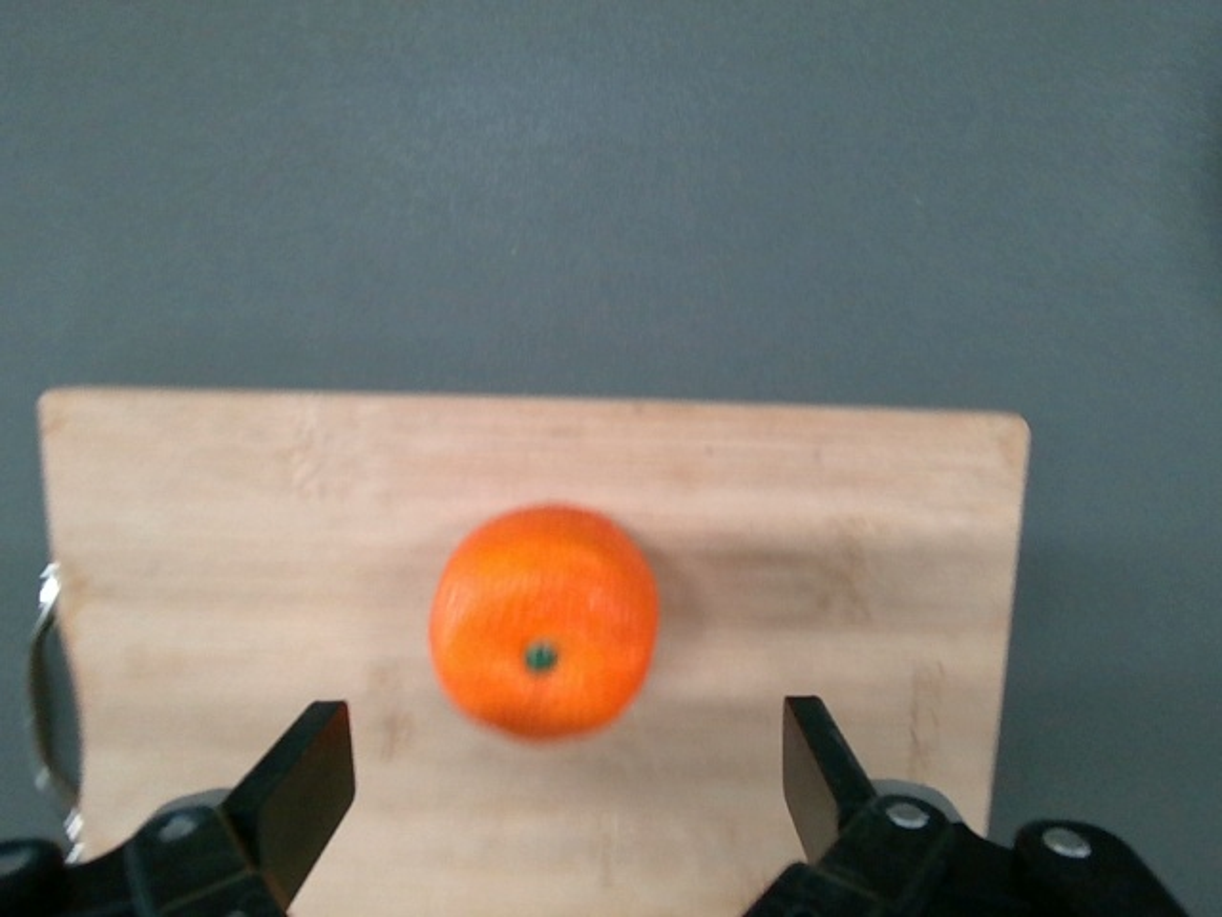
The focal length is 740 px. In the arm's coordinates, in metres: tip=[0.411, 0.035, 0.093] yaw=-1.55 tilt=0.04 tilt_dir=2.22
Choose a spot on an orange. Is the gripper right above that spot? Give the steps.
Orange: pixel (543, 621)
Spot straight below the gripper: (583, 681)
Gap right in the image ~ -0.010 m
Gap up in the image ~ 0.017 m
Image right, in the arm's axes = (cos(yaw), sin(yaw)) = (cos(-1.55), sin(-1.55)) = (0.021, -1.000)
Image up, in the arm's axes = (-sin(yaw), cos(yaw)) = (1.000, 0.021)
Move = gap right * image right + gap up * image up = -0.010 * (0.021, -1.000) + 0.017 * (1.000, 0.021) = (0.017, 0.010) m
Target = tip + move = (0.411, 0.035) + (0.017, 0.010) = (0.428, 0.045) m
Length of the move = sqrt(0.017**2 + 0.010**2) = 0.01972 m
Lined up (within 0.02 m)? 0.01972 < 0.02, so yes
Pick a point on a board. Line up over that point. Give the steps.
Board: pixel (230, 516)
Spot straight below the gripper: (583, 681)
Gap right in the image ~ -0.124 m
Gap up in the image ~ 0.039 m
Image right, in the arm's axes = (cos(yaw), sin(yaw)) = (cos(-1.55), sin(-1.55)) = (0.021, -1.000)
Image up, in the arm's axes = (-sin(yaw), cos(yaw)) = (1.000, 0.021)
Move = gap right * image right + gap up * image up = -0.124 * (0.021, -1.000) + 0.039 * (1.000, 0.021) = (0.036, 0.125) m
Target = tip + move = (0.411, 0.035) + (0.036, 0.125) = (0.447, 0.160) m
Length of the move = sqrt(0.036**2 + 0.125**2) = 0.130 m
Lined up to begin with (within 0.02 m)? 0.130 >= 0.02, so no
